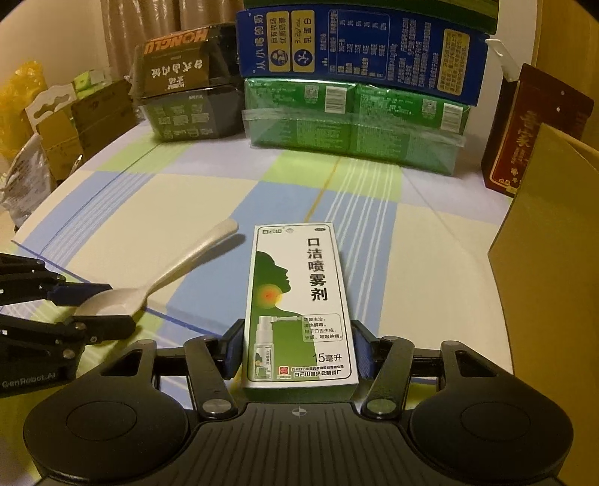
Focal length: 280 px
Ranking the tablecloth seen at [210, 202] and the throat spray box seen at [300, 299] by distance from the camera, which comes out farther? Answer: The tablecloth.
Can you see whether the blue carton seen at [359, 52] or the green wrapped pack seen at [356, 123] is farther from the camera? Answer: The green wrapped pack.
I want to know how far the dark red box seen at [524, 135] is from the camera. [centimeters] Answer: About 21.0cm.
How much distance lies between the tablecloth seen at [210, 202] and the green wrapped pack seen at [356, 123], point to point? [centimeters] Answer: About 18.2cm.
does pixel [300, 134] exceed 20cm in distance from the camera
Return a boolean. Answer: True
